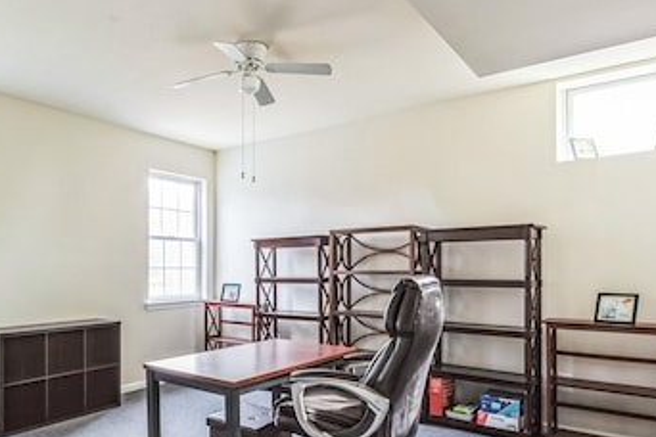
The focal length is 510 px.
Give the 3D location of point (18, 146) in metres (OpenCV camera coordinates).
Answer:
(-2.65, -0.63, 4.01)

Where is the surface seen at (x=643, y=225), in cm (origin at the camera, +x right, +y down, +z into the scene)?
(217, 9, 421)

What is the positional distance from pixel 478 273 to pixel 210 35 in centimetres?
292

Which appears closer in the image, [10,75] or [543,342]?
[10,75]

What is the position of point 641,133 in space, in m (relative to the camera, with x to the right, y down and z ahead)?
(2.21, -0.57, 4.41)

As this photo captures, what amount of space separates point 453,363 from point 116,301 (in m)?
3.24

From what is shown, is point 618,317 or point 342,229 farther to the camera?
point 342,229

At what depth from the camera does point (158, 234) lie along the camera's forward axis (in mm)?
5454

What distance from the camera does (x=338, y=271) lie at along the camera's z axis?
5.04m

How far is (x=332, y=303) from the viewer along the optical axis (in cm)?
487

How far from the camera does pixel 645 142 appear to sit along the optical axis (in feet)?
14.4

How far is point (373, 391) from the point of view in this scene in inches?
91.7

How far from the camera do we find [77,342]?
406 centimetres

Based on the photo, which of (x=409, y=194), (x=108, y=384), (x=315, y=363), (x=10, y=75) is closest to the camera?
(x=315, y=363)

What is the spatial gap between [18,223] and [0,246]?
0.83 ft

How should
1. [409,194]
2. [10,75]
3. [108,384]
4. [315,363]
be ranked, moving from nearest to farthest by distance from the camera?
[315,363]
[10,75]
[108,384]
[409,194]

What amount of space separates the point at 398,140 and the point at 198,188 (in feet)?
7.85

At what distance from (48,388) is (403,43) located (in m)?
3.72

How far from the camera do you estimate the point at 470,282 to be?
440 cm

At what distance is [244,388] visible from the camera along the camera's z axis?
225 cm

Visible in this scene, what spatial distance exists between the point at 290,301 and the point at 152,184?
2010 millimetres

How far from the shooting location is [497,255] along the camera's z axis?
460 centimetres

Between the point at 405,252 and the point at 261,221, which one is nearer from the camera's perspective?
the point at 405,252
